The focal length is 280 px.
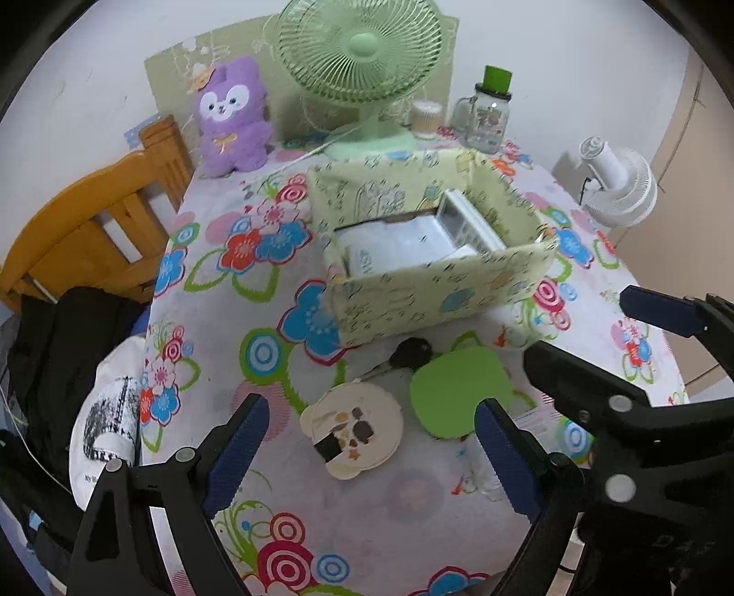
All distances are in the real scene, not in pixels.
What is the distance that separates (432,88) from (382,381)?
60.2 cm

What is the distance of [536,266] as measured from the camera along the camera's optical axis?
0.716ft

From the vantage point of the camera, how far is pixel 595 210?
59.7 cm

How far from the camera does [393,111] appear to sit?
1.597 feet

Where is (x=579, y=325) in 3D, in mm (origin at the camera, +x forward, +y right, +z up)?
(273, 254, -6)

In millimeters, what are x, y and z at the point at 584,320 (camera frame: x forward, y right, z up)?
(276, 266, 0)

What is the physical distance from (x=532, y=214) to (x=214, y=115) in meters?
0.490

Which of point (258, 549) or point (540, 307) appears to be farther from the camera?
point (540, 307)

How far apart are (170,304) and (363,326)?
0.248 meters

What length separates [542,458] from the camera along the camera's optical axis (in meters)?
0.066

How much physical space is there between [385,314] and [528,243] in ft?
0.530

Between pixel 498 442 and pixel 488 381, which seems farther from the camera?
pixel 488 381

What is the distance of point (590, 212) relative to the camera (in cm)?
62.8

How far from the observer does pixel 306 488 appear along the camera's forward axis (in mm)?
198

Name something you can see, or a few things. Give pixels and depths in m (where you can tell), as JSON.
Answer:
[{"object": "black key", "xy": [409, 353], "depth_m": 0.254}, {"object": "cream round mirror-like disc", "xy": [352, 423]}, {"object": "pale green fabric storage box", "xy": [440, 299], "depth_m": 0.219}, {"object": "green rounded case", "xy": [458, 395], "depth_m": 0.231}, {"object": "wooden chair", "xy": [87, 229]}]

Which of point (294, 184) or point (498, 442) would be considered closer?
point (498, 442)

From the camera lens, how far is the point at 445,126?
0.530m

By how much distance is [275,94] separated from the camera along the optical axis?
39.1 centimetres
